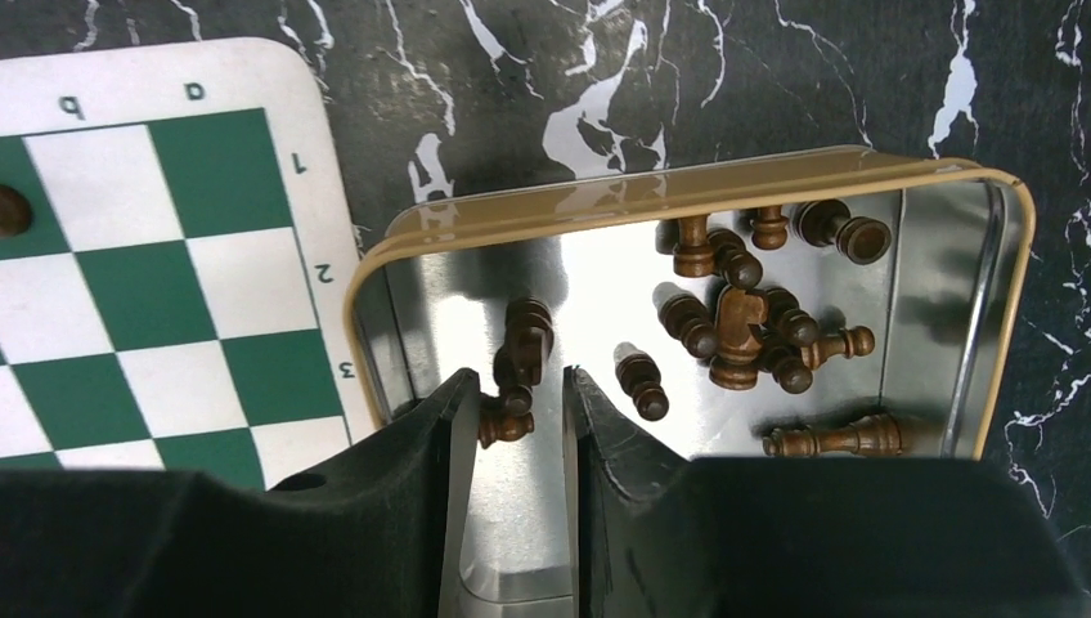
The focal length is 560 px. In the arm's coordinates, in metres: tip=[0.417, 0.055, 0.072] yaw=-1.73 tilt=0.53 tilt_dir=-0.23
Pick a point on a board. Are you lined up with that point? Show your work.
Board: at (175, 269)
Where the gripper would land: (516, 331)
Error right in the image ≈ -0.114 m
Error up in the image ≈ 0.018 m
Image right, in the arm's axes = (cos(yaw), sin(yaw)) = (cos(-1.73), sin(-1.73)) = (-0.159, -0.987)
Image up, in the arm's axes = (-sin(yaw), cos(yaw)) = (0.987, -0.159)
Move = error right × image right + error up × image up = -0.114 × (-0.159, -0.987) + 0.018 × (0.987, -0.159) = (0.036, 0.110) m
Target = tip + move = (0.417, 0.055) + (0.036, 0.110) = (0.453, 0.165) m
Distance to move = √(0.036² + 0.110²) = 0.116 m
Lined up (within 0.02 m)? 0.116 ≥ 0.02, so no
